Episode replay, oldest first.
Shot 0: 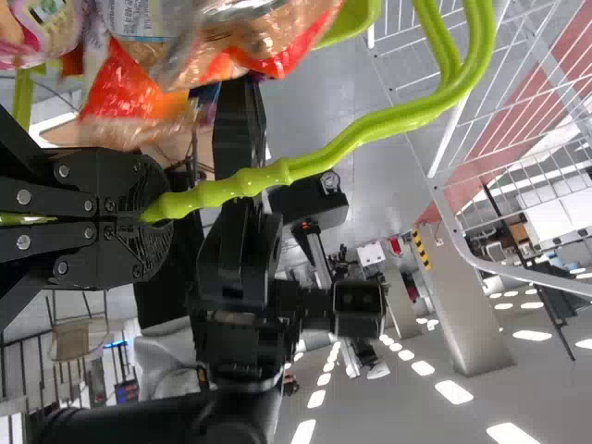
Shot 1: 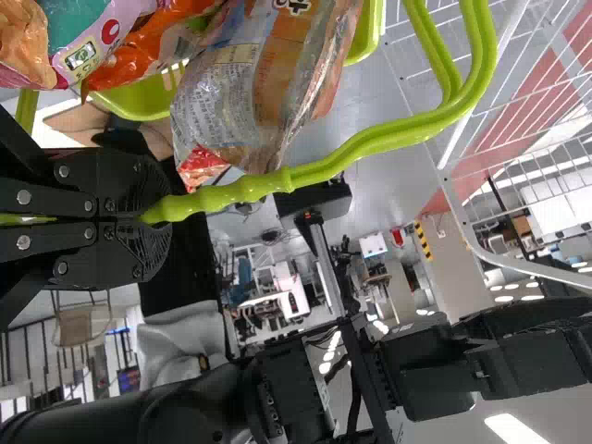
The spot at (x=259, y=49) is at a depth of 183 mm.
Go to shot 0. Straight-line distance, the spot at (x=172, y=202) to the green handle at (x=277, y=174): 54 mm.
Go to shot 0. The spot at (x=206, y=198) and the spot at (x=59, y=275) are 60 mm apart.
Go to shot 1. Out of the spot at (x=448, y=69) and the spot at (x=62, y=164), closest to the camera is the spot at (x=62, y=164).
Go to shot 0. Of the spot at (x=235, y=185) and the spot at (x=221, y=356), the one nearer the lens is the spot at (x=235, y=185).
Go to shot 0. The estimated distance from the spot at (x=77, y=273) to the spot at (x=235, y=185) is 69 mm.
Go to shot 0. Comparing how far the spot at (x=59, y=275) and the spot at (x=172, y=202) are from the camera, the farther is the spot at (x=172, y=202).
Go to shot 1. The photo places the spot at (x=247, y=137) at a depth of 174 mm.
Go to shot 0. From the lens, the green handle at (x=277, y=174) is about 153 mm away.
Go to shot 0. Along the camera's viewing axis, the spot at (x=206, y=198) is 154 mm out.
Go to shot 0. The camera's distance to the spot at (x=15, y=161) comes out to 113 mm.
